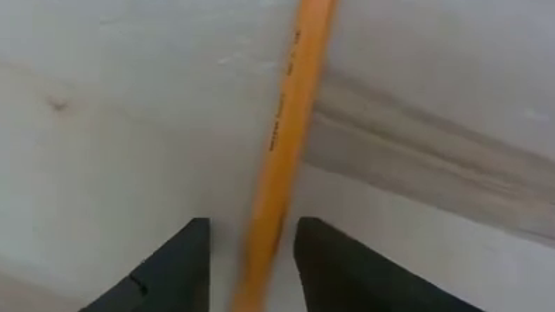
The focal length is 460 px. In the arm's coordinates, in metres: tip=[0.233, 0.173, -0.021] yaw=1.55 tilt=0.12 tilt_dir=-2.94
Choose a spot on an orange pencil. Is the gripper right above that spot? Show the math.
Orange pencil: pixel (290, 101)
Going straight down, the gripper lands at: (255, 236)
Gap right in the image ≈ 0.006 m
Gap up in the image ≈ 0.032 m
Image right, in the arm's axes = (cos(yaw), sin(yaw)) = (cos(1.55), sin(1.55)) = (0.021, 1.000)
Image up, in the arm's axes = (-sin(yaw), cos(yaw)) = (-1.000, 0.021)
Move = gap right · image right + gap up · image up = 0.006 · (0.021, 1.000) + 0.032 · (-1.000, 0.021) = (-0.032, 0.007) m
New position = tip + move = (0.233, 0.173) + (-0.032, 0.007) = (0.201, 0.180) m
Distance to move = √((-0.032)² + 0.007²) = 0.033 m
Lined up (within 0.02 m)? 0.033 ≥ 0.02, so no
